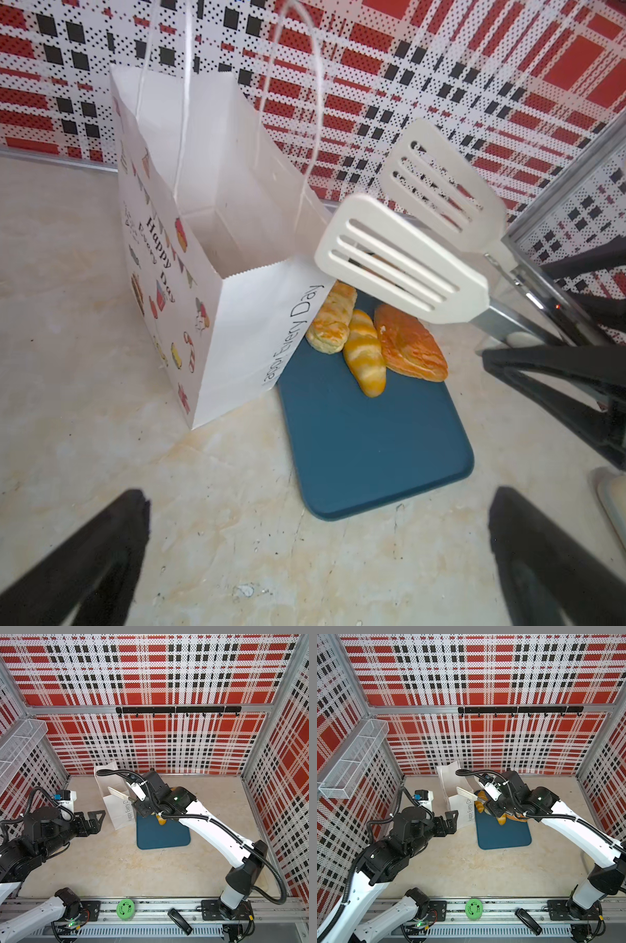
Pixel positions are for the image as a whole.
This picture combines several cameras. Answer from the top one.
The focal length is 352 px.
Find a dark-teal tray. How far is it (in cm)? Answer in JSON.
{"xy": [374, 449], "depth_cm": 47.2}
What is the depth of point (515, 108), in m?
0.66
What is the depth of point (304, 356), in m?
0.51
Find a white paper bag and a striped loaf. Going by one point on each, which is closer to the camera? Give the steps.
White paper bag: at (244, 303), depth ~ 24.7 cm
Striped loaf: at (363, 352), depth ~ 50.4 cm
Depths: 24.7 < 50.4
Answer: white paper bag
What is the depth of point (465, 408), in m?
0.57
